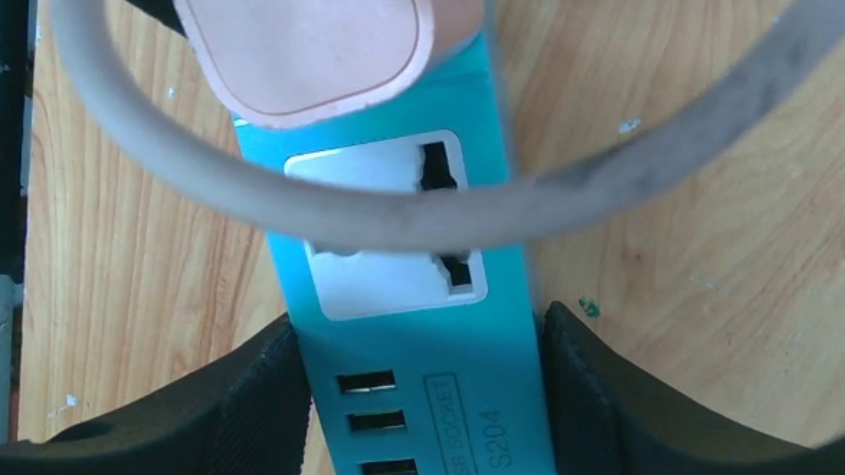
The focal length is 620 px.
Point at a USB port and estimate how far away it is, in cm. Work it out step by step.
Position in the image: (363, 382)
Endpoints: (339, 386), (395, 379)
Size in pixels = √((395 − 339)² + (386 − 379)²) = 56 px
Actual size ≈ 1.2 cm
Distance = focal length × actual size / size in pixels = 620 × 1.2 / 56 = 13.3 cm
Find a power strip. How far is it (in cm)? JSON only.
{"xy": [415, 323], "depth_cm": 12.2}
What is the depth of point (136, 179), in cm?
16.4
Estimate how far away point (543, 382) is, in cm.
12.3
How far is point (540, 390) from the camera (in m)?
0.123
